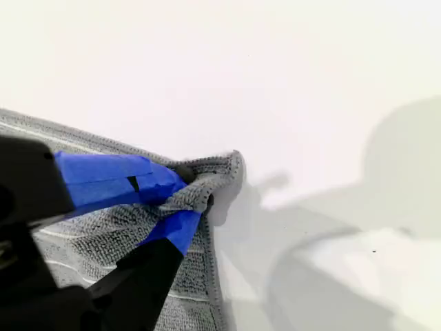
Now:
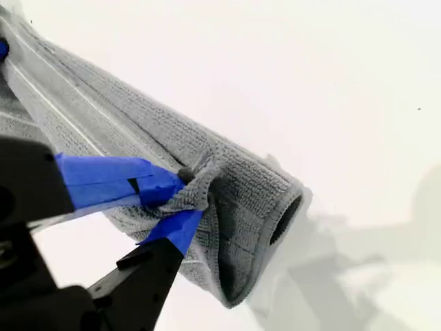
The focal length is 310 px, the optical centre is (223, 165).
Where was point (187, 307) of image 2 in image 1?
out of view
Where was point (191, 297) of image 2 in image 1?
out of view
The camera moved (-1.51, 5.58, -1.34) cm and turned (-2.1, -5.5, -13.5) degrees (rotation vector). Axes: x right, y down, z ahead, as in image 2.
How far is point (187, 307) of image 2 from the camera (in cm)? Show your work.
Match in image 1: out of view, so can't triangulate
Depth ~ 23.1 cm
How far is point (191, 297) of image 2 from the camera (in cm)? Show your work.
Match in image 1: out of view, so can't triangulate
Depth ~ 22.7 cm
